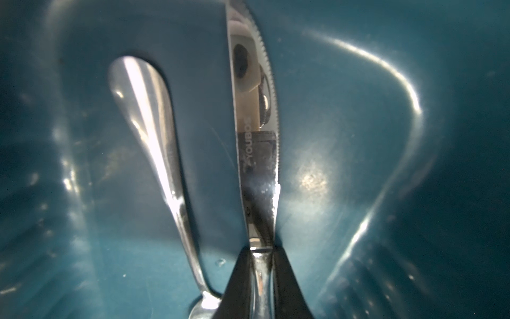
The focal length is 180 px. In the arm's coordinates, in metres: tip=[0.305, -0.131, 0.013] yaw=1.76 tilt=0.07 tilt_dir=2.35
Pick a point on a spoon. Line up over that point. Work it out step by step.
Spoon: at (154, 143)
Where the gripper would land: (255, 256)
Gap right in the image: about -0.037 m
Gap up in the image: about 0.061 m
Image right, in the arm's axes = (cos(yaw), sin(yaw)) = (cos(1.76), sin(1.76)) = (-0.188, 0.982)
Image up, in the arm's axes = (-sin(yaw), cos(yaw)) = (-0.982, -0.188)
Move = gap right * image right + gap up * image up = -0.037 * (-0.188, 0.982) + 0.061 * (-0.982, -0.188) = (-0.053, -0.048) m
Goal = tip + move = (0.305, -0.131) + (-0.053, -0.048) = (0.252, -0.179) m
Distance to move = sqrt((-0.053)^2 + (-0.048)^2) = 0.072 m
Lined up before moving (within 0.02 m)? 0.072 >= 0.02, so no
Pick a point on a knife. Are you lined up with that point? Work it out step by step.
Knife: at (256, 154)
Where the gripper would land: (255, 256)
Gap right in the image: about 0.001 m
Gap up in the image: about 0.057 m
Image right, in the arm's axes = (cos(yaw), sin(yaw)) = (cos(1.76), sin(1.76)) = (-0.188, 0.982)
Image up, in the arm's axes = (-sin(yaw), cos(yaw)) = (-0.982, -0.188)
Move = gap right * image right + gap up * image up = 0.001 * (-0.188, 0.982) + 0.057 * (-0.982, -0.188) = (-0.056, -0.010) m
Goal = tip + move = (0.305, -0.131) + (-0.056, -0.010) = (0.249, -0.141) m
Distance to move = sqrt((-0.056)^2 + (-0.010)^2) = 0.057 m
Lined up (within 0.02 m)? 0.057 >= 0.02, so no
